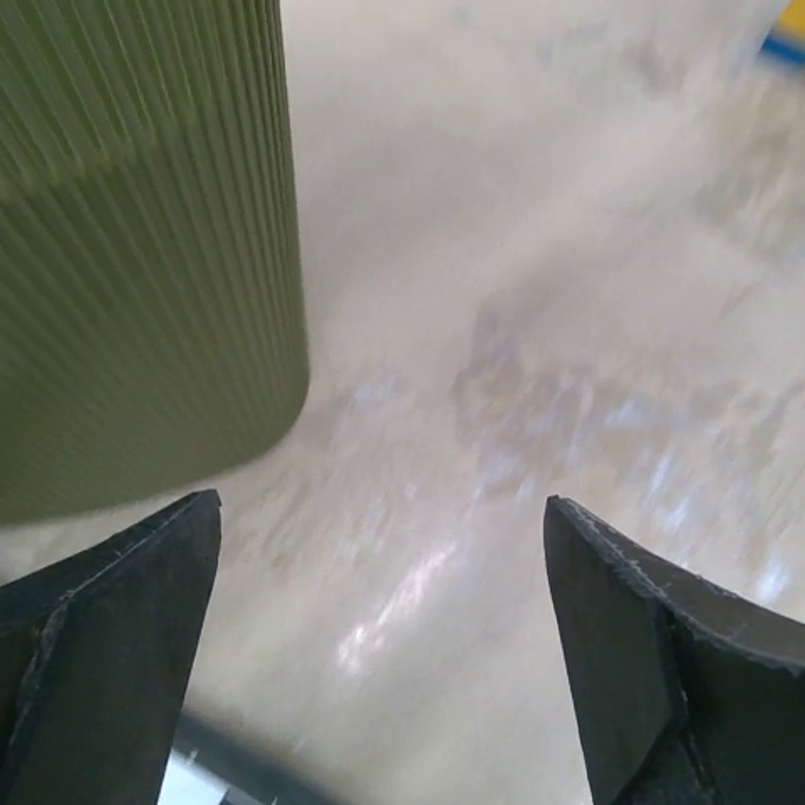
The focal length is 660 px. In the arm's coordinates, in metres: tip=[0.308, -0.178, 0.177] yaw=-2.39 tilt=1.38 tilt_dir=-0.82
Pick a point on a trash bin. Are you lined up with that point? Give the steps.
Trash bin: pixel (71, 237)
Going straight down, the gripper lands at: (393, 648)
Offset right in the picture ≈ -0.076 m
Offset up in the picture ≈ 0.061 m
Picture right, in the arm's axes = (cos(yaw), sin(yaw)) = (cos(-2.39), sin(-2.39)) = (-0.731, -0.683)
Picture up, in the arm's axes = (-sin(yaw), cos(yaw)) = (0.683, -0.731)
Move = offset right × picture right + offset up × picture up = -0.076 × (-0.731, -0.683) + 0.061 × (0.683, -0.731) = (0.097, 0.007) m
New position = tip + move = (0.308, -0.178) + (0.097, 0.007) = (0.405, -0.171) m
Distance to move = √(0.097² + 0.007²) = 0.097 m
Lined up (within 0.02 m)? 0.097 ≥ 0.02, so no
